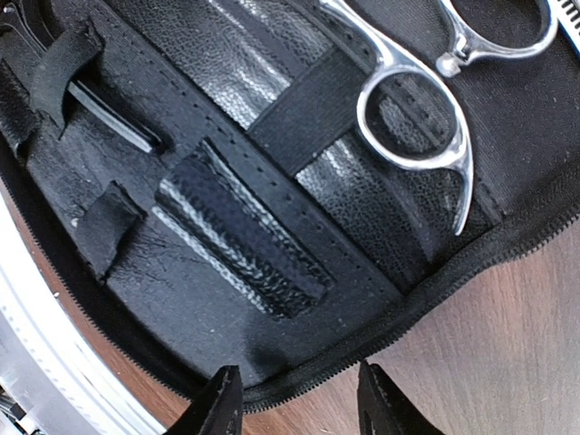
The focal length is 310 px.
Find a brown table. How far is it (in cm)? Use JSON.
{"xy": [507, 363], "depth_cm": 9.1}
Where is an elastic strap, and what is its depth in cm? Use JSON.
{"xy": [309, 110], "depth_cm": 7.0}
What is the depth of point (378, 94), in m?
0.065
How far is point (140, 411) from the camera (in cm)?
16.5
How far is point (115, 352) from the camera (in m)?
0.143
